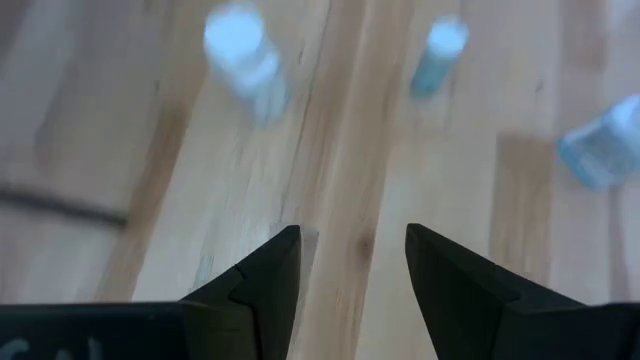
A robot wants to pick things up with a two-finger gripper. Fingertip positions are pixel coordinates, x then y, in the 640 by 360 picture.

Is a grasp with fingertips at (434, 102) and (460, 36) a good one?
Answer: Yes

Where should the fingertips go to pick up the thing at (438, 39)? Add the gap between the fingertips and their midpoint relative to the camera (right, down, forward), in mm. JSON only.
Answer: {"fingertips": [[406, 53], [462, 76]], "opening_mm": 47, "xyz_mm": [88, -94, 254]}

